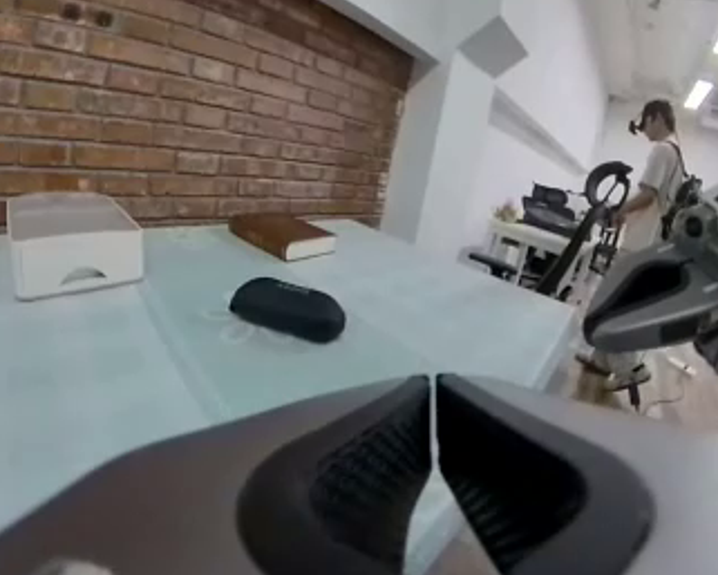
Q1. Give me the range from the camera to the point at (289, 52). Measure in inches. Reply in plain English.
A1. The range from the camera to the point at (289, 52) is 31.8 in.

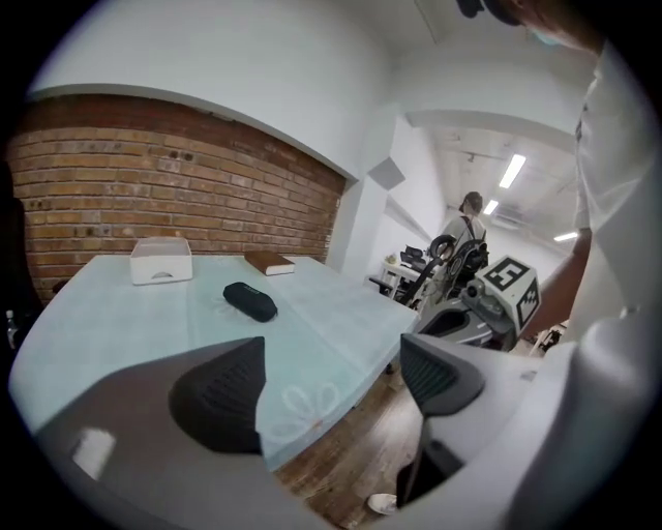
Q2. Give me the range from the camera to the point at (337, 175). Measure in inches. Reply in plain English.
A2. The range from the camera to the point at (337, 175) is 43.6 in.

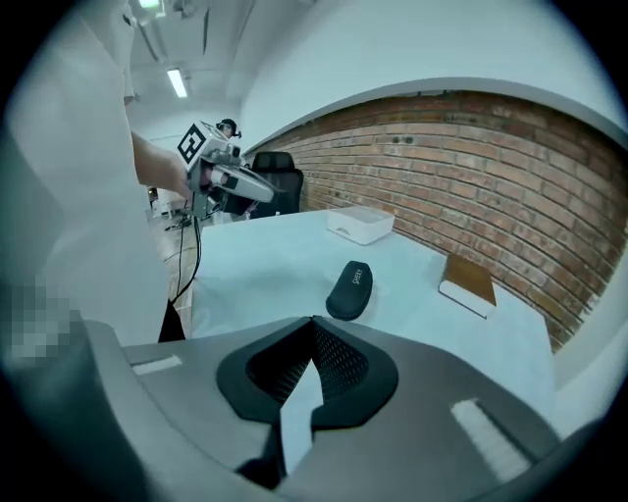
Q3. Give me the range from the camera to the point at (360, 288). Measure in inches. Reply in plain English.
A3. The range from the camera to the point at (360, 288) is 11.2 in.

